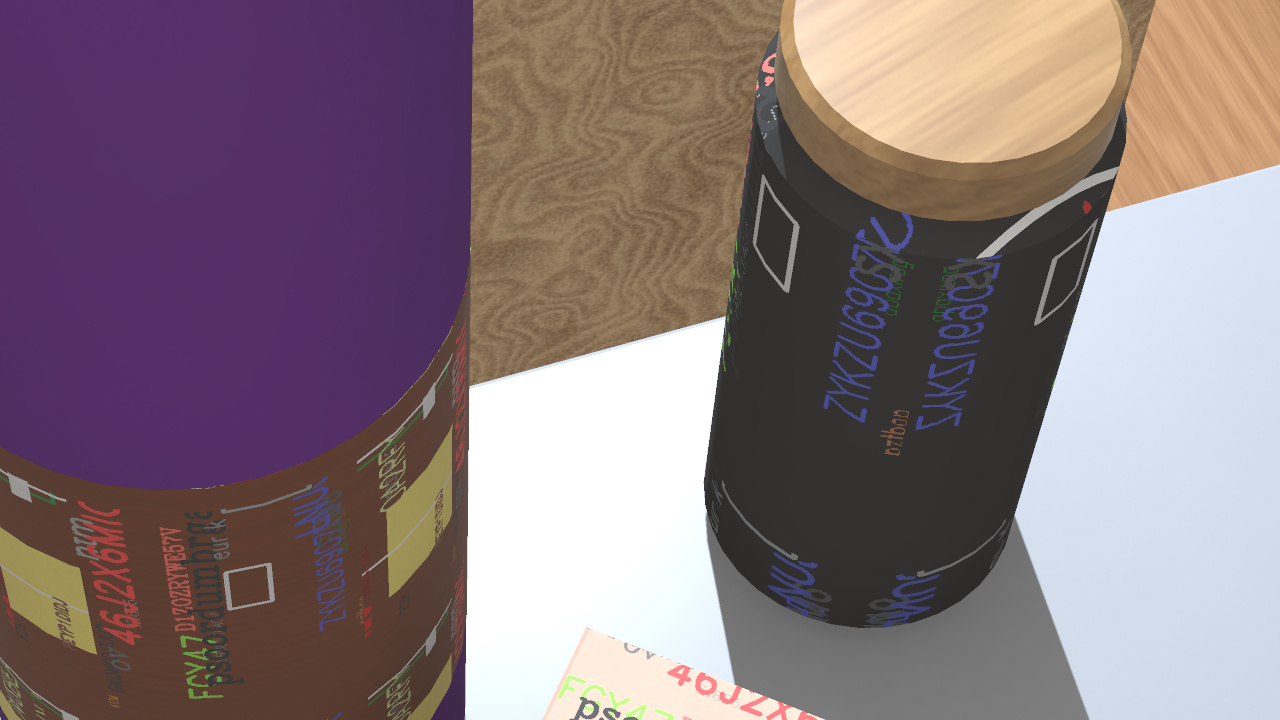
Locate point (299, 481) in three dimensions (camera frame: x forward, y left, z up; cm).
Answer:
(45.5, 5.0, -1.8)

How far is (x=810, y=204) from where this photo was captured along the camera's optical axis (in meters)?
0.51

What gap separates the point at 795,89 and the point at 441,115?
0.10 meters

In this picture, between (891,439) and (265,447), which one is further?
(891,439)

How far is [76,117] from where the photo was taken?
380mm

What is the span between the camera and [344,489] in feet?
1.52

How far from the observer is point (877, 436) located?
55.3 cm

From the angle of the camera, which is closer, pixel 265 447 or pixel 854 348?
pixel 265 447

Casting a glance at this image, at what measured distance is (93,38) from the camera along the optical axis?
1.230ft

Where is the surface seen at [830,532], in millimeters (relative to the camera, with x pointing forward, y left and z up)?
(583, -36, -32)

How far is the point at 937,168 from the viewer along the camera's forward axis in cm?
49.2

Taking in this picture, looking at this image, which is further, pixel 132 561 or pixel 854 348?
pixel 854 348

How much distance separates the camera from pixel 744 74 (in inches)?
47.86

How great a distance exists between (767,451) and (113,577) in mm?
148

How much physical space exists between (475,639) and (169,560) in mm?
154

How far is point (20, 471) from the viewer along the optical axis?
1.487 feet

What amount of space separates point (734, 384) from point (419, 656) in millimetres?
85
